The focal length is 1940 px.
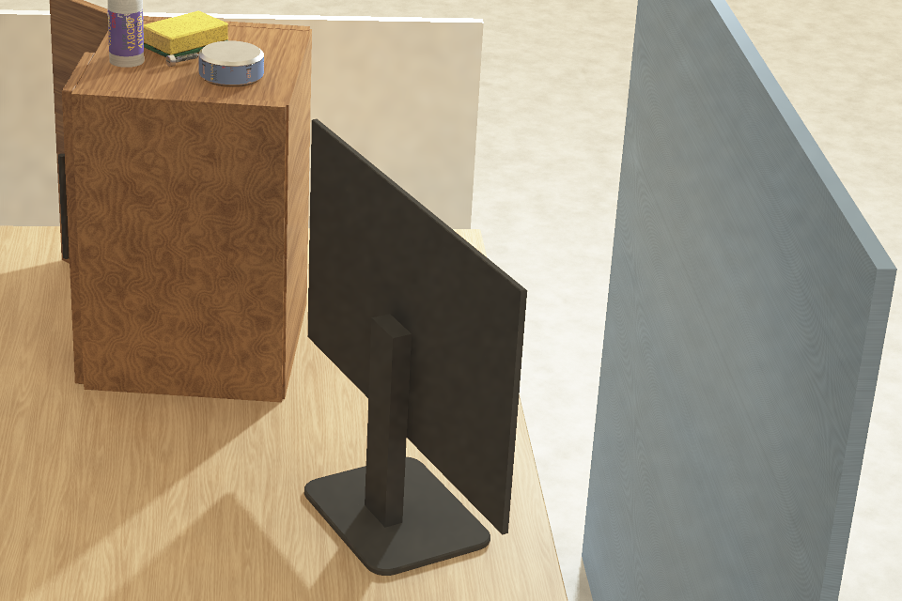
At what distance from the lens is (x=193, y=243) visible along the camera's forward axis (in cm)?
258.0

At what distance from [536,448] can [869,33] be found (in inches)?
110.21

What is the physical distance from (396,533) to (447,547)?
0.223ft

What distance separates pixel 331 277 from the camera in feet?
8.133

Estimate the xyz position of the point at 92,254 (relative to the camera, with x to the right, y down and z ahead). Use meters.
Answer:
(-0.478, -0.062, 2.593)

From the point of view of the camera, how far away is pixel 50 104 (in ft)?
10.701

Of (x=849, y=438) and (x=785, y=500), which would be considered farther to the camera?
(x=785, y=500)

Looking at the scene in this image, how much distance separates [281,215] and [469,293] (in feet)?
1.564

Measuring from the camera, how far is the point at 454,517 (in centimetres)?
244.4

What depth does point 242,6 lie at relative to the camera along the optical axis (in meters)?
6.075

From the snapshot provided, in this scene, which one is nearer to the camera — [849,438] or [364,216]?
[849,438]

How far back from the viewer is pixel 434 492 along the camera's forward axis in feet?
8.177

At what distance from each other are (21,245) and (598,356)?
1536mm

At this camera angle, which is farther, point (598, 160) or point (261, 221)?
point (598, 160)

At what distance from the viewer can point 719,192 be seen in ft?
8.280

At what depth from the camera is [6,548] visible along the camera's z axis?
235.4 cm

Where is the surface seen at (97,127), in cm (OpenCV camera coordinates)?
(-45.6, -22.4, 250.7)
